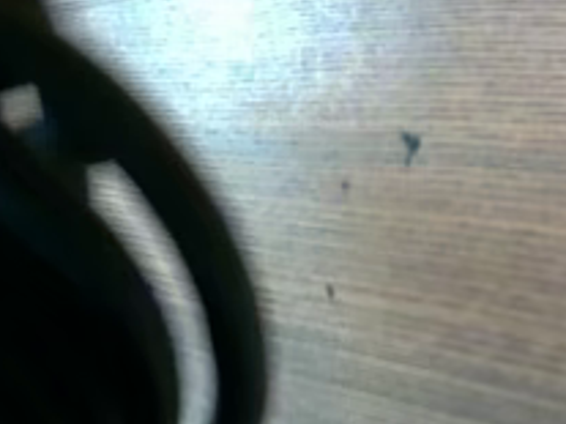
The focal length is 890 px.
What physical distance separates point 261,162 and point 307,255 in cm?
3.2

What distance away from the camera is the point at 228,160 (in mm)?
287

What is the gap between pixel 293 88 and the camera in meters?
0.272

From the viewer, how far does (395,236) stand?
261 mm

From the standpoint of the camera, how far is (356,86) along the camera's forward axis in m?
0.262

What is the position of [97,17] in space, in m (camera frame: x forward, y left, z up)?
(0.310, 0.066, 0.069)

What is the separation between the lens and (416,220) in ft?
0.843

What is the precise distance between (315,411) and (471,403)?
0.156 feet

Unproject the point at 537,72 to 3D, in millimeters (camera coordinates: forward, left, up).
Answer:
(238, -60, 34)

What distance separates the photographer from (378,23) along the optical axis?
257 millimetres

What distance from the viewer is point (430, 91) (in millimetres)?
252

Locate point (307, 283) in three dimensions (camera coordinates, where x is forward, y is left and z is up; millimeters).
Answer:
(277, -6, -21)

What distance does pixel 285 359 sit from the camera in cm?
28.3

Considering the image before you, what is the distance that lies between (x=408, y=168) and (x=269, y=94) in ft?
0.160

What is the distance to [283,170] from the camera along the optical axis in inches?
10.92
